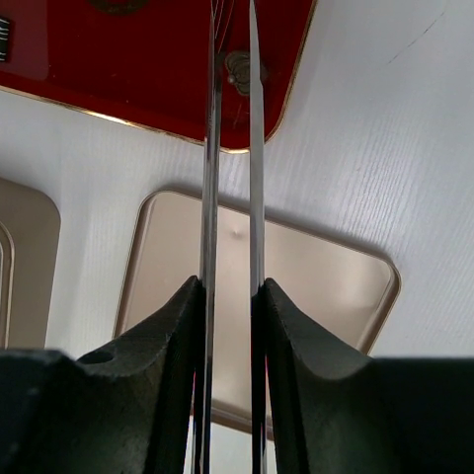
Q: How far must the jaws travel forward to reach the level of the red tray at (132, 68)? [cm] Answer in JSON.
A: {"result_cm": 15.1}
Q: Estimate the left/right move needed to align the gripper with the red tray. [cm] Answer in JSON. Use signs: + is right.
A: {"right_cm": -6.4}
